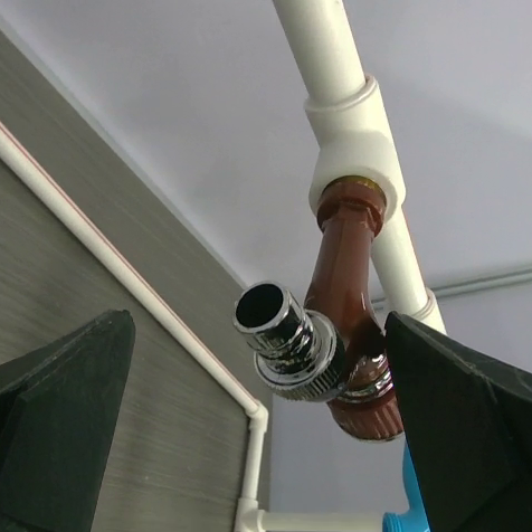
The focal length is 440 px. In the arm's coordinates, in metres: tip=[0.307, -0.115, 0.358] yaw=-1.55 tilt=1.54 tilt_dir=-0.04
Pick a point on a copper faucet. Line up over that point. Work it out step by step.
Copper faucet: pixel (348, 281)
Spot straight below the gripper: (258, 324)
Offset right in the picture ≈ 0.009 m
Offset up in the picture ≈ 0.014 m
Picture right, in the arm's axes = (cos(yaw), sin(yaw)) = (cos(-1.55), sin(-1.55)) = (0.021, -1.000)
Picture up, in the arm's axes = (-sin(yaw), cos(yaw)) = (1.000, 0.021)
Move = offset right · picture right + offset up · picture up = 0.009 · (0.021, -1.000) + 0.014 · (1.000, 0.021) = (0.014, -0.009) m
New position = tip + move = (0.307, -0.115) + (0.014, -0.009) = (0.321, -0.124) m
Distance to move = √(0.014² + (-0.009)²) = 0.017 m
Lined up before moving (within 0.02 m)? 0.017 < 0.02, so yes
